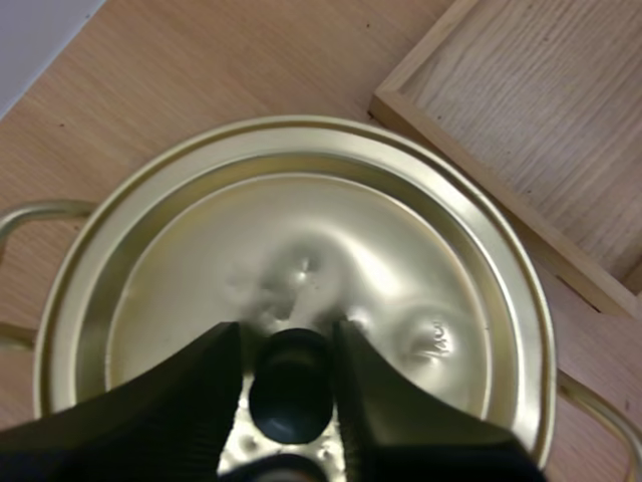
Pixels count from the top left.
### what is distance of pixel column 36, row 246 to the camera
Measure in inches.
8.1 inches.

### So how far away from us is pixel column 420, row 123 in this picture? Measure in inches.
7.1 inches.

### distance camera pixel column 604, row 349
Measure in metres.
0.199 metres.

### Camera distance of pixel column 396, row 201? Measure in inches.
5.3 inches.

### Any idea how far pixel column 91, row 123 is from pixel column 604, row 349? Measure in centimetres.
29.5 centimetres.

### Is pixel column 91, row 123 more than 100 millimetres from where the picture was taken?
Yes.

